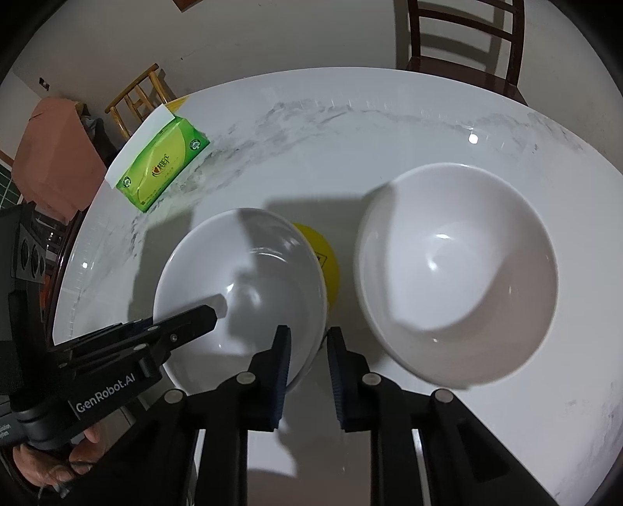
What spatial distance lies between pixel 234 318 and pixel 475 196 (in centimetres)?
18.2

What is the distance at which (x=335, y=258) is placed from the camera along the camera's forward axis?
17.6 centimetres

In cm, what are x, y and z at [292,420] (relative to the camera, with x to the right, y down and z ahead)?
(-1.1, 10.8, 14.8)

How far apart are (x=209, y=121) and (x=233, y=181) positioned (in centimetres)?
17.5

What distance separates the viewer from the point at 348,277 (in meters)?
0.17

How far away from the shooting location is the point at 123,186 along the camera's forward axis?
23.4 centimetres

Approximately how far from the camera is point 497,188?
9.7cm

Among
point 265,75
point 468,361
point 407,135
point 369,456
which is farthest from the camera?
point 265,75

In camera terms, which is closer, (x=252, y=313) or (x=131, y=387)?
(x=131, y=387)

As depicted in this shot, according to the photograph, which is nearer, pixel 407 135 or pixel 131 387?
pixel 131 387

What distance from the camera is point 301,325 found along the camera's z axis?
0.501ft

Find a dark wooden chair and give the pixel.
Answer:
(463,39)

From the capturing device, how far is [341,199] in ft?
0.62

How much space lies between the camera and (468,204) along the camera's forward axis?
11.7 cm

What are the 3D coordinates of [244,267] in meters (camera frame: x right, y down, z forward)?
(-0.045, -0.002, 0.168)

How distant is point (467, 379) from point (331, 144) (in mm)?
222

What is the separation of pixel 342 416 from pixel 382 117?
0.26m

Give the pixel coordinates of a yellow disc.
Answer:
(325, 257)

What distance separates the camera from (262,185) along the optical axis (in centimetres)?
22.0
